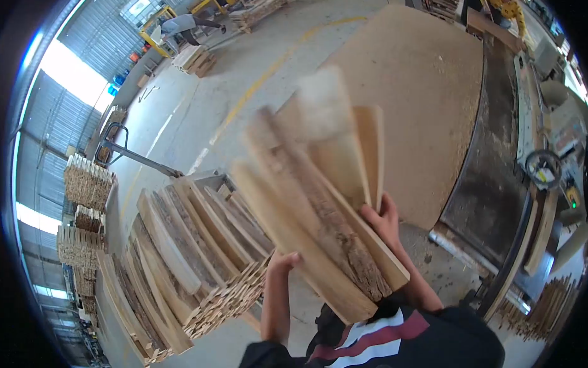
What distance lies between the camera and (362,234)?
13.03 inches

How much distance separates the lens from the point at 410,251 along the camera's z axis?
1180mm

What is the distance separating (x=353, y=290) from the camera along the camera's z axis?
0.308 m

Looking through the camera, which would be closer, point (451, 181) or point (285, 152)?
point (285, 152)

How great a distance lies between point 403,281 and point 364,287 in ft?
0.253

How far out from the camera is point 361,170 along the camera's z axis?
0.382 metres

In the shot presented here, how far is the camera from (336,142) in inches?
15.87

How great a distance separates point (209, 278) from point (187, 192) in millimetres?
385

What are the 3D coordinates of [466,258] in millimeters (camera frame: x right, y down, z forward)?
(639, 286, 467)

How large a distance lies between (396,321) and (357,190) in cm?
28.5

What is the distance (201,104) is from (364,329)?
288.3 cm

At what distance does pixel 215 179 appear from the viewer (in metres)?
1.590

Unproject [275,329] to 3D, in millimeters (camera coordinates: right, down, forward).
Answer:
(-51, 369, 389)

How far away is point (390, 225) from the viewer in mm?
362

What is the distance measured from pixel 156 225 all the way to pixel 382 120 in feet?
2.475

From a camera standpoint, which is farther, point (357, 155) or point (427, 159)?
point (427, 159)

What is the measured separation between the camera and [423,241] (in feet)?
3.897

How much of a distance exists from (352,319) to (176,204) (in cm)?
68.8

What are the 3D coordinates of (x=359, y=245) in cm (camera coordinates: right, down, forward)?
(11.5, 11.1, 32.1)

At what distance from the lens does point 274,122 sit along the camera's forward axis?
1.297 feet
